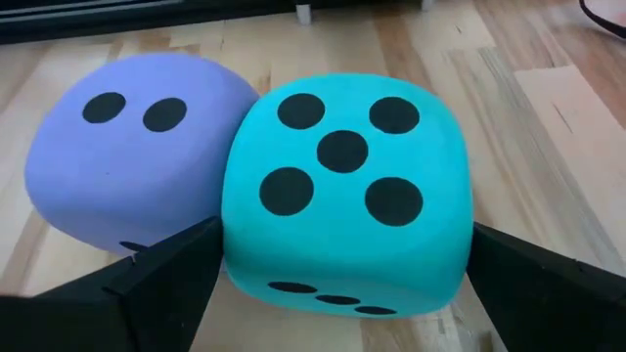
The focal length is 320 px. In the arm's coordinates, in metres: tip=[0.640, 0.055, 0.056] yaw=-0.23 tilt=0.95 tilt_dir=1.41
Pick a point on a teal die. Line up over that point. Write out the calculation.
Teal die: at (342, 196)
Going straight down, the gripper lands at: (343, 230)
Gap right in the picture ≈ 0.001 m
Gap up in the picture ≈ 0.002 m
Picture right, in the arm's axes = (cos(yaw), sin(yaw)) = (cos(-0.23), sin(-0.23)) = (0.974, -0.228)
Picture up, in the arm's axes = (-sin(yaw), cos(yaw)) = (0.228, 0.974)
Move = gap right × picture right + gap up × picture up = 0.001 × (0.974, -0.228) + 0.002 × (0.228, 0.974) = (0.001, 0.002) m
New position = tip + move = (0.640, 0.055) + (0.001, 0.002) = (0.641, 0.057) m
Length of the move = √(0.001² + 0.002²) = 0.002 m
Lined up before the move (within 0.02 m)? 0.002 < 0.02, so yes
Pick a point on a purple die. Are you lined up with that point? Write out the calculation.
Purple die: at (117, 155)
Going straight down, the gripper lands at: (343, 230)
Gap right in the picture ≈ -0.078 m
Gap up in the picture ≈ 0.023 m
Picture right, in the arm's axes = (cos(yaw), sin(yaw)) = (cos(-0.23), sin(-0.23)) = (0.974, -0.228)
Picture up, in the arm's axes = (-sin(yaw), cos(yaw)) = (0.228, 0.974)
Move = gap right × picture right + gap up × picture up = -0.078 × (0.974, -0.228) + 0.023 × (0.228, 0.974) = (-0.071, 0.040) m
New position = tip + move = (0.640, 0.055) + (-0.071, 0.040) = (0.569, 0.095) m
Length of the move = √((-0.071)² + 0.040²) = 0.081 m
Lined up (within 0.02 m)? 0.081 ≥ 0.02, so no
